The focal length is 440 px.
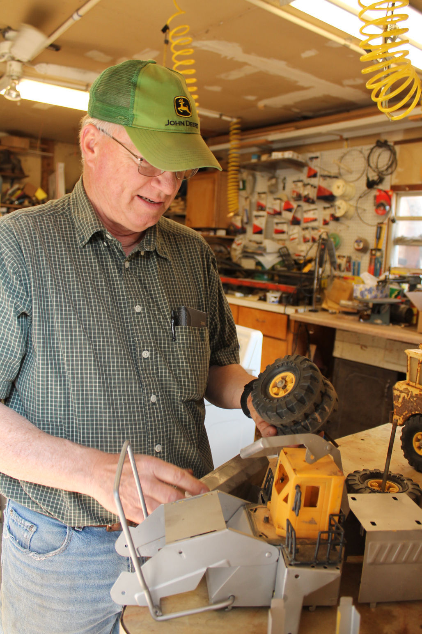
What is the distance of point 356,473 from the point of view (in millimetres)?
1108

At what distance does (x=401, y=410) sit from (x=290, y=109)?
410 cm

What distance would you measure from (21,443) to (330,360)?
12.6ft

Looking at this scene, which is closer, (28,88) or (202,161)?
(202,161)

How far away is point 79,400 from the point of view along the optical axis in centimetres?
102

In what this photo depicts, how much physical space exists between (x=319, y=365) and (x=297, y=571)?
3746 mm

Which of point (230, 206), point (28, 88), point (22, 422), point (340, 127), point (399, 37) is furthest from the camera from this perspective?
point (230, 206)

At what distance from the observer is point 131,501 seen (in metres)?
0.82

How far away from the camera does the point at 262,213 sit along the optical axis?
556 centimetres

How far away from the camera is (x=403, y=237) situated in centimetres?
420

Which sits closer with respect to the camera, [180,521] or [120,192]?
[180,521]

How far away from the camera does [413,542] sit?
30.4 inches

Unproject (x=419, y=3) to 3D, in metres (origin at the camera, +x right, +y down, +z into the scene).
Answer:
(1.07, -1.60, 2.27)

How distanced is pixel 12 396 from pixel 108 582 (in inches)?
19.4

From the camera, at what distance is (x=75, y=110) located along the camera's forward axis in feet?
16.3

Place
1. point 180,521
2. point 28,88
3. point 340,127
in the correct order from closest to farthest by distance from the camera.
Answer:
point 180,521, point 28,88, point 340,127

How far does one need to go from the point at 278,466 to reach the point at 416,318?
299 centimetres

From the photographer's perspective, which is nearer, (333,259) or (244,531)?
(244,531)

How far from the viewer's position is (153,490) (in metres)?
0.82

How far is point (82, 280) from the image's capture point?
109cm

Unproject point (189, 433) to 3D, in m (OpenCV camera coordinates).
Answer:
(-0.06, 0.31, 1.19)

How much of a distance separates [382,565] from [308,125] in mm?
4633

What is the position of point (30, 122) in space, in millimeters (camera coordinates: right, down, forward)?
(-2361, -2555, 5812)
